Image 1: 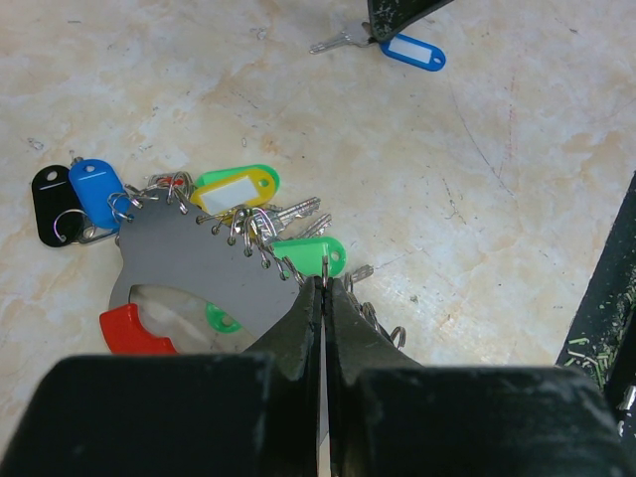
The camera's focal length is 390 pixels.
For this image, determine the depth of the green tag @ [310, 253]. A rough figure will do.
21 centimeters
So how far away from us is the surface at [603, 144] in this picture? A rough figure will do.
27 centimeters
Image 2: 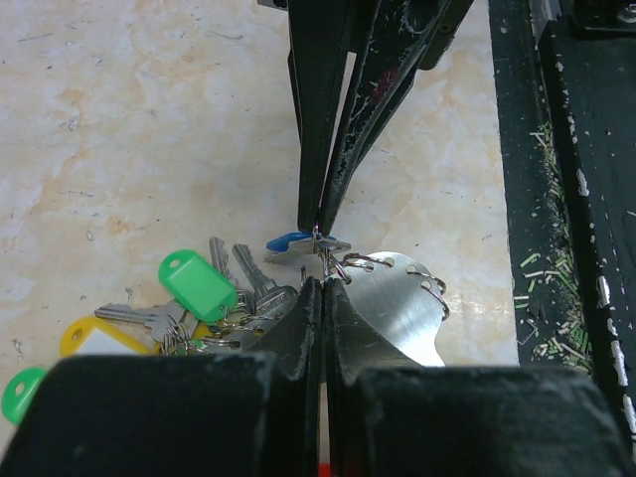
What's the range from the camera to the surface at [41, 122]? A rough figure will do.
24 centimeters
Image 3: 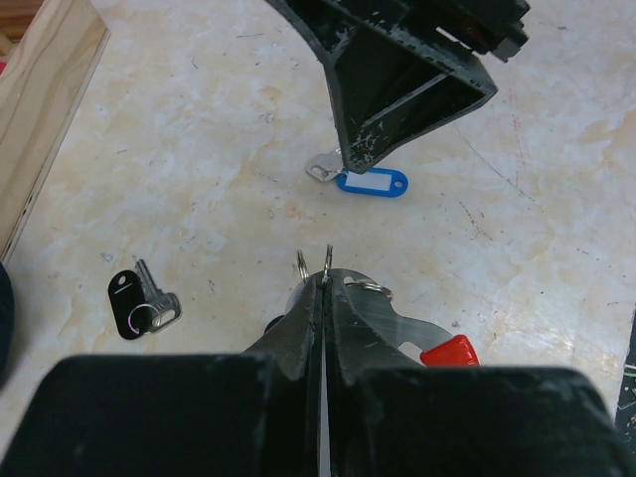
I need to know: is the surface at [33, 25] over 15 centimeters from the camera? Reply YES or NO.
YES
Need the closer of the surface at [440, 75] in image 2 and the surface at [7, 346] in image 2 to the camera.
the surface at [7, 346] in image 2
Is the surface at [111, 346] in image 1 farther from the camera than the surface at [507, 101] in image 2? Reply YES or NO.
NO
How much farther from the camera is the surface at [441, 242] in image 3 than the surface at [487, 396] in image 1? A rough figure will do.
21 centimeters
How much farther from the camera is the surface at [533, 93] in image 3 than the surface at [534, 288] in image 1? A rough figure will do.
5 centimeters
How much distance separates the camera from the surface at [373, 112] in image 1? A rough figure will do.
25 centimeters
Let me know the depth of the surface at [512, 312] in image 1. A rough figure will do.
22 centimeters
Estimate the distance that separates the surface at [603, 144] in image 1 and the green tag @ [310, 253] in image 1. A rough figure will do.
23 centimeters
